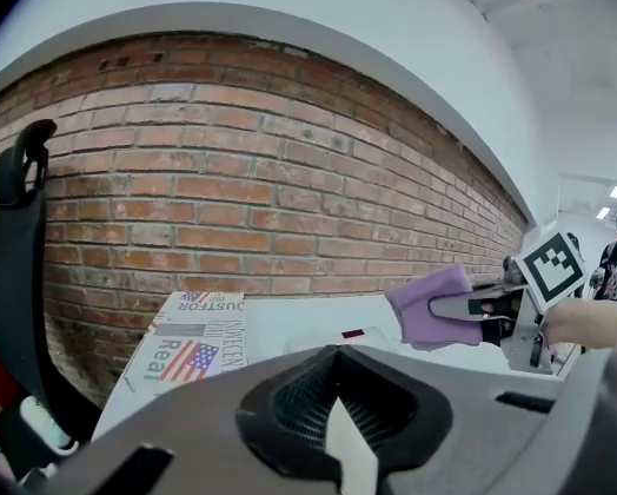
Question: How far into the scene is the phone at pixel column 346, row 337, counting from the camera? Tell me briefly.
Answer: Roughly 240 mm from the viewpoint.

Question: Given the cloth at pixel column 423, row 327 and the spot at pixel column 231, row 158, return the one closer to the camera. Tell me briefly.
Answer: The cloth at pixel column 423, row 327 is closer.

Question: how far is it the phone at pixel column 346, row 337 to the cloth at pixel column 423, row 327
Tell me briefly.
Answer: That's roughly 117 mm.

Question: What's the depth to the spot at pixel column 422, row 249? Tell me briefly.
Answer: It's roughly 632 mm from the lens.

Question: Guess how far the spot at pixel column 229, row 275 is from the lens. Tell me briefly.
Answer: The camera is 447 mm from the spot at pixel column 229, row 275.

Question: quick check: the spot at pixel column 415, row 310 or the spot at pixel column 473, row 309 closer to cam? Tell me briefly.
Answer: The spot at pixel column 473, row 309 is closer.

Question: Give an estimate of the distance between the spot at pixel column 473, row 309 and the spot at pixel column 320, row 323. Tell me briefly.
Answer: Around 317 mm.

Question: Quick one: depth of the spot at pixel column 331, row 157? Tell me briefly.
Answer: Somewhere near 463 mm.

